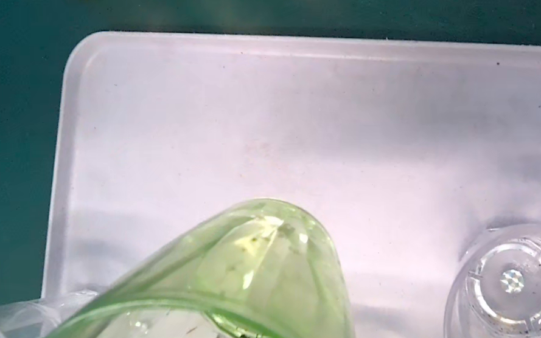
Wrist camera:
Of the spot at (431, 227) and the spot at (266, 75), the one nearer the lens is the spot at (431, 227).
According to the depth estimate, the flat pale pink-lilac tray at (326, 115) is 0.277m from the camera.
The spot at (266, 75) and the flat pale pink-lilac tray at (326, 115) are 0.052m apart.
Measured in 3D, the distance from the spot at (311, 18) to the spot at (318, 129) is 0.074m.
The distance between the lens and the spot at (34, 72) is 0.382m.
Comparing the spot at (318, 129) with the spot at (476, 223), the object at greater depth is the spot at (318, 129).
